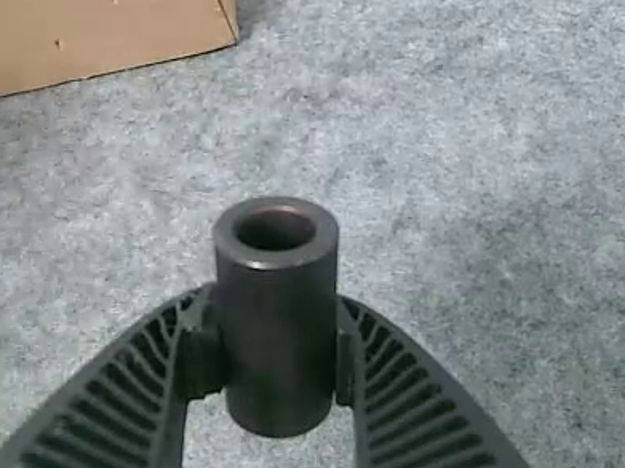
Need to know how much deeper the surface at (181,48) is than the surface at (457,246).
1.9 inches.

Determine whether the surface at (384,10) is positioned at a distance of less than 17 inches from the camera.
Yes.

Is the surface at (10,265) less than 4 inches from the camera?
No.

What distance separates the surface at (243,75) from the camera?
11.4 inches.

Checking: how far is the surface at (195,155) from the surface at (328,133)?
2.0 inches.

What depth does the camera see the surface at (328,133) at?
10.6 inches.

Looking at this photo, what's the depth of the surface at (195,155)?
10.9 inches.

